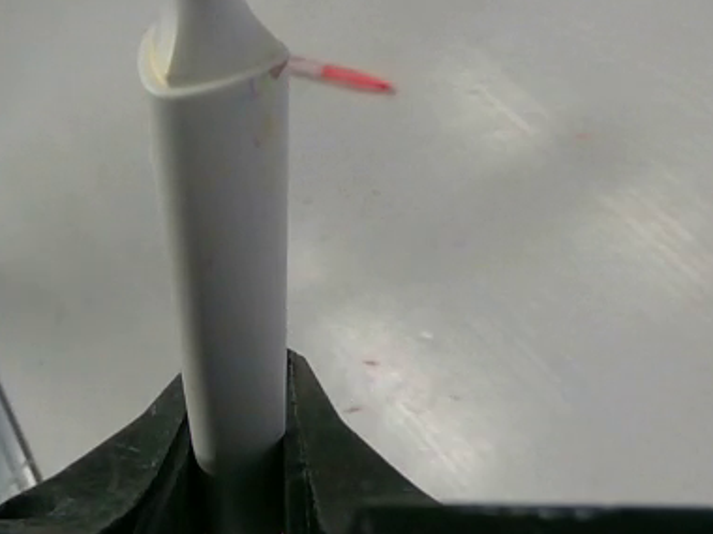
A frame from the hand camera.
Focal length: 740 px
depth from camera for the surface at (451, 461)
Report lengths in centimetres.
36.0
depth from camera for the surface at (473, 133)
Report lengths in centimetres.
38.7
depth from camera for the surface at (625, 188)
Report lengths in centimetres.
34.5
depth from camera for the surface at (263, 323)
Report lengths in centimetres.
8.2
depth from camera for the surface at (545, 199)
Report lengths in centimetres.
36.2
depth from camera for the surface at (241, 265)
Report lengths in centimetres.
7.4
